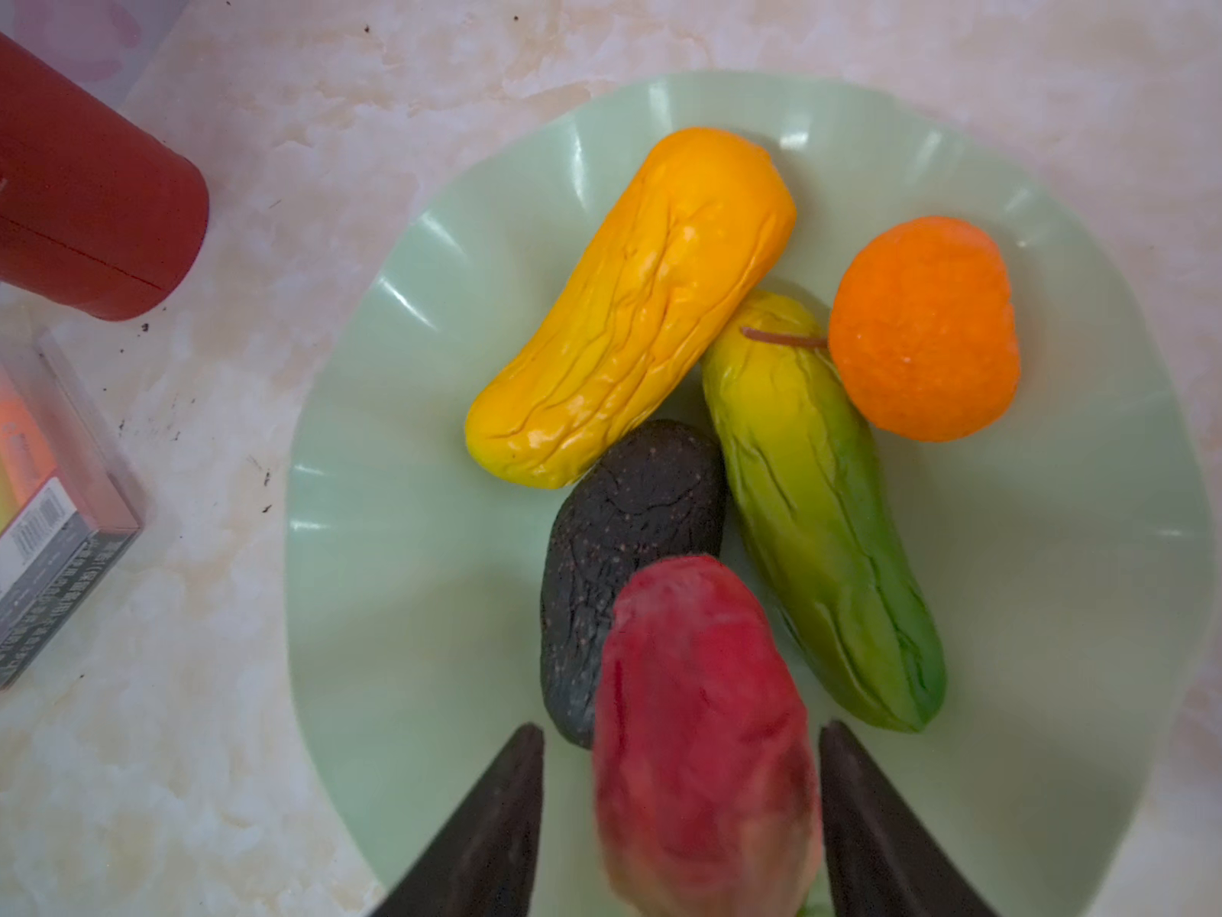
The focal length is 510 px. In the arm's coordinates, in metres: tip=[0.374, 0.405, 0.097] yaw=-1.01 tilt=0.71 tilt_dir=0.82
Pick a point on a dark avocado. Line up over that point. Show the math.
Dark avocado: pixel (621, 524)
Spot straight below the gripper: (723, 672)
Gap right in the image ≈ -0.022 m
Gap up in the image ≈ 0.042 m
Image right, in the arm's axes = (cos(yaw), sin(yaw)) = (cos(-1.01), sin(-1.01)) = (0.532, -0.847)
Image up, in the arm's axes = (-sin(yaw), cos(yaw)) = (0.847, 0.532)
Move = gap right * image right + gap up * image up = -0.022 * (0.532, -0.847) + 0.042 * (0.847, 0.532) = (0.024, 0.041) m
Goal = tip + move = (0.374, 0.405) + (0.024, 0.041) = (0.398, 0.446) m
Length of the move = sqrt(0.024^2 + 0.041^2) = 0.048 m
Lined up already (within 0.02 m)? 0.048 >= 0.02, so no
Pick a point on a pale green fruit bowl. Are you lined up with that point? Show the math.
Pale green fruit bowl: pixel (345, 477)
Spot straight below the gripper: (723, 672)
Gap right in the image ≈ -0.105 m
Gap up in the image ≈ 0.057 m
Image right, in the arm's axes = (cos(yaw), sin(yaw)) = (cos(-1.01), sin(-1.01)) = (0.532, -0.847)
Image up, in the arm's axes = (-sin(yaw), cos(yaw)) = (0.847, 0.532)
Move = gap right * image right + gap up * image up = -0.105 * (0.532, -0.847) + 0.057 * (0.847, 0.532) = (-0.008, 0.119) m
Goal = tip + move = (0.374, 0.405) + (-0.008, 0.119) = (0.366, 0.524) m
Length of the move = sqrt((-0.008)^2 + 0.119^2) = 0.119 m
Lined up (within 0.02 m)? 0.119 >= 0.02, so no
